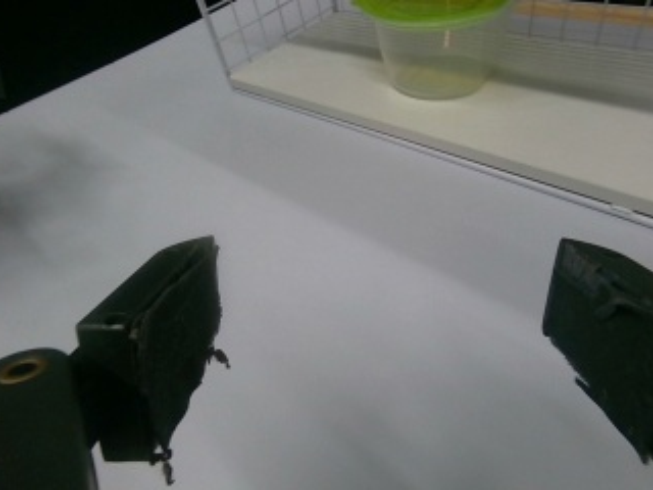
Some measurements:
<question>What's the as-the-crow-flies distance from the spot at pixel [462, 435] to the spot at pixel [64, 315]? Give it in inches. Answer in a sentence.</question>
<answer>In the real scene, the spot at pixel [462, 435] and the spot at pixel [64, 315] are separated by 8.7 inches, point to point.</answer>
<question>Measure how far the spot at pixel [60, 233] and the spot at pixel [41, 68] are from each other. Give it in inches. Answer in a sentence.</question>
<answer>The actual distance between the spot at pixel [60, 233] and the spot at pixel [41, 68] is close to 14.2 inches.</answer>
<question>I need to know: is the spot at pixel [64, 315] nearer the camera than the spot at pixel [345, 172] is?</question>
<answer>yes</answer>
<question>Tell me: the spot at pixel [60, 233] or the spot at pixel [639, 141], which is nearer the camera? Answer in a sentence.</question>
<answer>Of the spot at pixel [60, 233] and the spot at pixel [639, 141], the one in front from the camera's view is the spot at pixel [639, 141].</answer>
